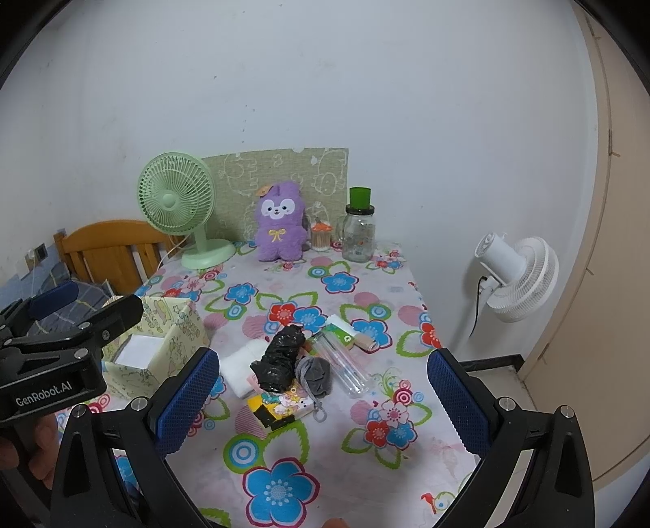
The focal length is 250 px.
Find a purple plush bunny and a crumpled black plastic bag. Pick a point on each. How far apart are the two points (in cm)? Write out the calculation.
Purple plush bunny: at (280, 228), depth ≈ 62.9 cm
Crumpled black plastic bag: at (280, 360), depth ≈ 31.4 cm
Gap across the image ≈ 24.2 cm
Depth gap = 62.9 − 31.4 = 31.5 cm
Distance = √(gap across the image² + depth gap²) = √(24.2² + 31.5²) = 39.7 cm
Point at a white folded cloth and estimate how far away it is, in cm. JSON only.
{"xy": [244, 368], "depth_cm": 33.1}
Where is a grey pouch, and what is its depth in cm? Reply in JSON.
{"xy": [315, 374], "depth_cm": 29.5}
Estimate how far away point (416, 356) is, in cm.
37.0
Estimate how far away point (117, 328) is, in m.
0.098
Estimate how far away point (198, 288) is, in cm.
54.9
